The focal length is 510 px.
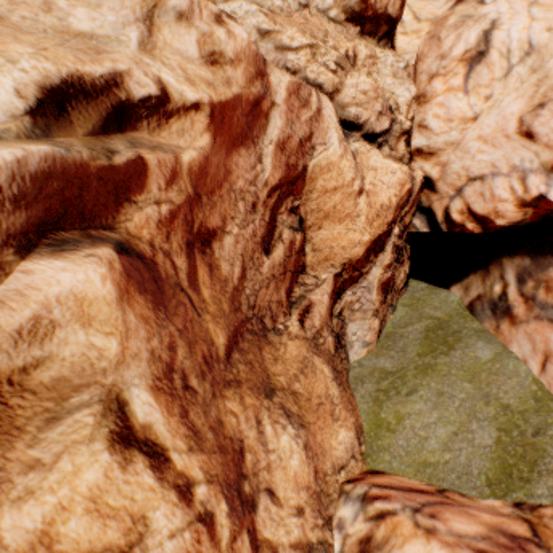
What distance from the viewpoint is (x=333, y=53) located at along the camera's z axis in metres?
13.0

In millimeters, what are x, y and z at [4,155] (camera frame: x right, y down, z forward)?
(-2166, -1000, 4398)

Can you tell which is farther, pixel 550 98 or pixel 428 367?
pixel 428 367

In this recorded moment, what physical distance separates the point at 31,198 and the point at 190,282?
3.04 meters

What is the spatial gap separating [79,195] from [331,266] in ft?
27.7

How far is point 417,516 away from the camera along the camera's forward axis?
9280 millimetres

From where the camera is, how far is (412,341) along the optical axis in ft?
49.7

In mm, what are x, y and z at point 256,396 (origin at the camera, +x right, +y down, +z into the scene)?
(-264, 1907, 8548)

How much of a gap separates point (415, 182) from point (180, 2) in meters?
8.36

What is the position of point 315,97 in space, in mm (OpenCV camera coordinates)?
(866, -3759, 10485)

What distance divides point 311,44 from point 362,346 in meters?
8.34

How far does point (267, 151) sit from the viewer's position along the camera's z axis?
31.5 feet

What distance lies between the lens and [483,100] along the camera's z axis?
43.4ft

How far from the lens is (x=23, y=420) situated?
4.60 metres

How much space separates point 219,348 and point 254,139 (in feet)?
12.4

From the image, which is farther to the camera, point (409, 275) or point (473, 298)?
point (409, 275)

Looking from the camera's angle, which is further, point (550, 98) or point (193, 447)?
point (550, 98)

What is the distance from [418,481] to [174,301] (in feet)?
25.3

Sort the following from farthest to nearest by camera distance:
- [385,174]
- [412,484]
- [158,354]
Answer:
[385,174] → [412,484] → [158,354]

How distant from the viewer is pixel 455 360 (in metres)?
14.0

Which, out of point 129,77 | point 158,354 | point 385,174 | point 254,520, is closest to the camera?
point 158,354

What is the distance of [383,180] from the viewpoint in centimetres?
1262

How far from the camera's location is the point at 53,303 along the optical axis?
15.6 ft
